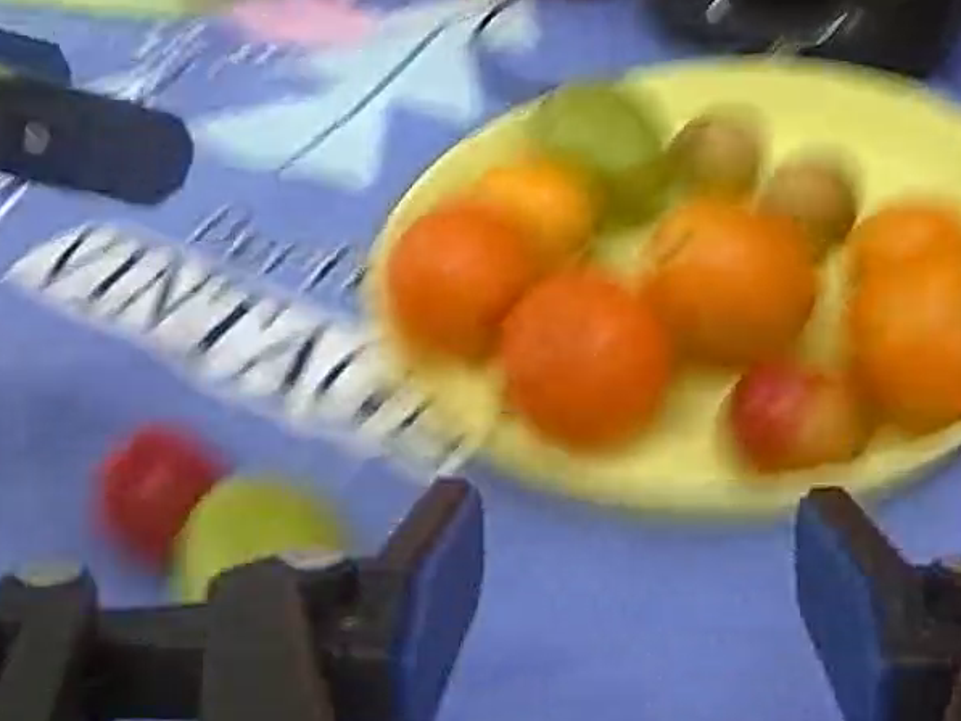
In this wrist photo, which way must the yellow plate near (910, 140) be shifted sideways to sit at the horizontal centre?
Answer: Left.
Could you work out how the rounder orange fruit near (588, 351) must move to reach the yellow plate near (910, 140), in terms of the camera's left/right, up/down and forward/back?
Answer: Right: 0.092 m, up: 0.051 m, forward: 0.094 m.
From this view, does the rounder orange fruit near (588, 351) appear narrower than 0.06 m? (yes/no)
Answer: Yes.
